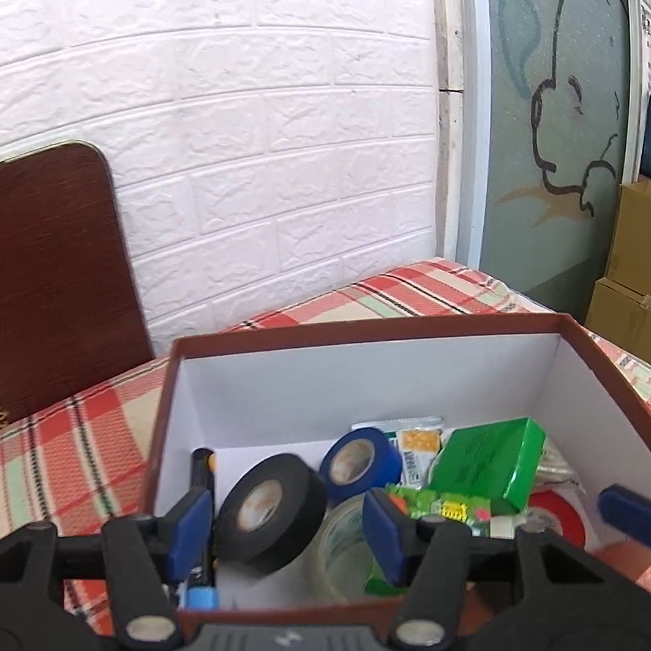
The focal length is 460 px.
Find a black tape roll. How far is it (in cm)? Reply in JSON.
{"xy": [269, 517], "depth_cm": 24.4}
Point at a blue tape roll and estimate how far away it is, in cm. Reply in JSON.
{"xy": [361, 462], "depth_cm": 28.8}
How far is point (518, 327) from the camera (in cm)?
28.7
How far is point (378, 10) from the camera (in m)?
0.402
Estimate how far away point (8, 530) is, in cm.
28.9
